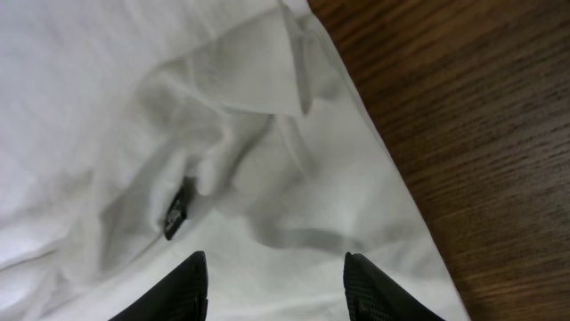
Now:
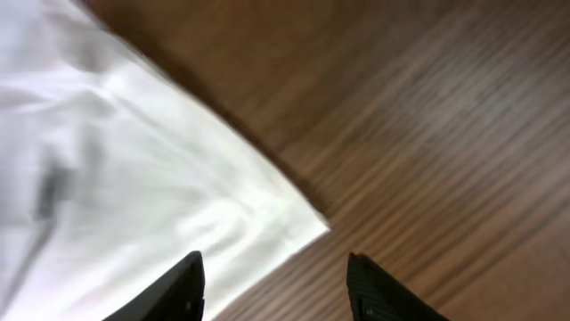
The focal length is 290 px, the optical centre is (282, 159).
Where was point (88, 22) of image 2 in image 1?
[356, 112]
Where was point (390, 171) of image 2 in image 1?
out of view
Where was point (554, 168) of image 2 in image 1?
out of view
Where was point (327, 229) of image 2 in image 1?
out of view
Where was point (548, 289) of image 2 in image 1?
out of view
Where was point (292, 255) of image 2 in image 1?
out of view
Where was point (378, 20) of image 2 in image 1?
out of view
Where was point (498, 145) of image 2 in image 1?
out of view
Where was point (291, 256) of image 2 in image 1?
out of view
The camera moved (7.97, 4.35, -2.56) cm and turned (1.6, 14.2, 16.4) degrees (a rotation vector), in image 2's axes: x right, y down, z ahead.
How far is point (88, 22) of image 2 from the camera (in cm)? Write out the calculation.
Match in image 1: (356, 112)
Lens distortion: small
With the camera's turn undone = (356, 112) rotated by (-1.6, -14.2, -16.4) degrees = (269, 113)
Shift in x = 269 - 88 = 181 px
Pixels from centre = 269 - 282 = -13 px
Depth = (focal length * move right - pixels from centre * move ahead) / shift = (290 * 7.97 - (-13) * (-2.56)) / 181 = (2311.3 - 33.28) / 181 = 2278.02 / 181 = 12.6 cm
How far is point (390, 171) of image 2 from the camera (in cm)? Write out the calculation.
Match in image 1: out of view, so can't triangulate
Estimated depth: about 15.8 cm
